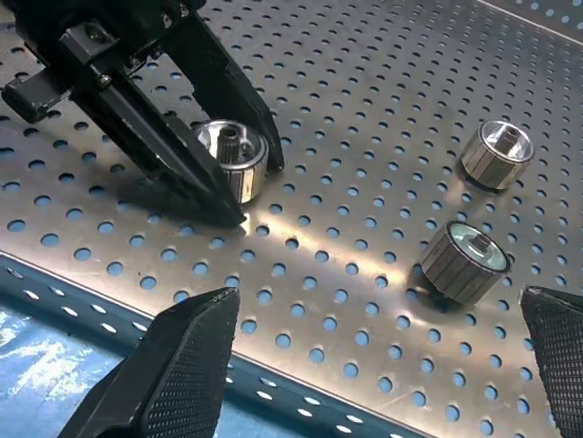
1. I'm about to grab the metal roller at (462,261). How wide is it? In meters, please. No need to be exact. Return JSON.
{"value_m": 0.04}
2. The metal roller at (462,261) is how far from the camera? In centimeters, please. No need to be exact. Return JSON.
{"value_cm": 19}
